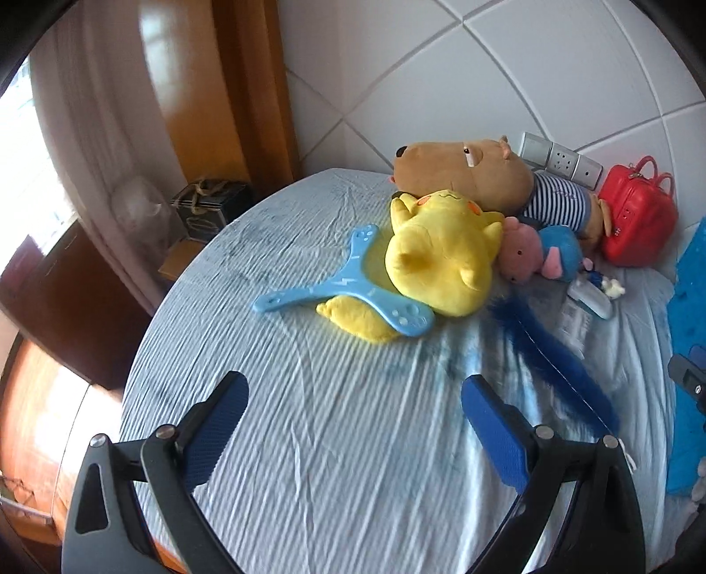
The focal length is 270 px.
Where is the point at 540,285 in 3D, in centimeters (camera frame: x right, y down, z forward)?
(34.3, -2.4, 40.8)

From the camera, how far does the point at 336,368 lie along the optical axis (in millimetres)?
346

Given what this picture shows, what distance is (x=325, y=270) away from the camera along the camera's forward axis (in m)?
0.451

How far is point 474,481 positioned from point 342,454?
164mm

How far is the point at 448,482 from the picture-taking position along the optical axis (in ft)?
0.810

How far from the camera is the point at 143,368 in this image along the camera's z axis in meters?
0.345

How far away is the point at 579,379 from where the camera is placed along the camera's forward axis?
10.96 inches

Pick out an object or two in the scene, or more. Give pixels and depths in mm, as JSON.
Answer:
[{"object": "blue boomerang toy", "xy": [344, 287], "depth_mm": 393}, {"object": "striped cloth", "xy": [557, 202], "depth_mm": 401}]

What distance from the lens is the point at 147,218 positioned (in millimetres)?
843

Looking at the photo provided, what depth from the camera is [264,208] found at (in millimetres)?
576

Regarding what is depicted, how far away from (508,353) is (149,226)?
1.280 meters

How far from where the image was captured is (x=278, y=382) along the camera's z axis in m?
0.337

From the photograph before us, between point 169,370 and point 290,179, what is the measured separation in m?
0.591

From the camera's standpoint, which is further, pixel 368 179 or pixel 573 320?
pixel 368 179

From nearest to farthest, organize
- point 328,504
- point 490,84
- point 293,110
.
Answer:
point 328,504 → point 490,84 → point 293,110

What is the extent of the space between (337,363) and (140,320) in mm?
1570

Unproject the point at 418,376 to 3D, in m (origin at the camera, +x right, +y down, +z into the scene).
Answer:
(0.086, 0.102, 0.333)

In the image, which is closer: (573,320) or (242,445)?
(242,445)
